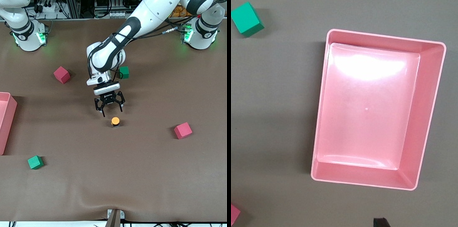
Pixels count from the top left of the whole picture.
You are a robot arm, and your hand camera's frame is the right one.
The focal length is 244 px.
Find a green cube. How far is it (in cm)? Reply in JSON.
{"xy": [246, 18], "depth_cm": 52.8}
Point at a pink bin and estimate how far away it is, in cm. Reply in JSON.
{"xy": [429, 114], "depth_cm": 52.8}
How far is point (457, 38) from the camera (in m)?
0.572
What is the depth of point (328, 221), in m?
0.691
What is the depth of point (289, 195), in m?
0.674
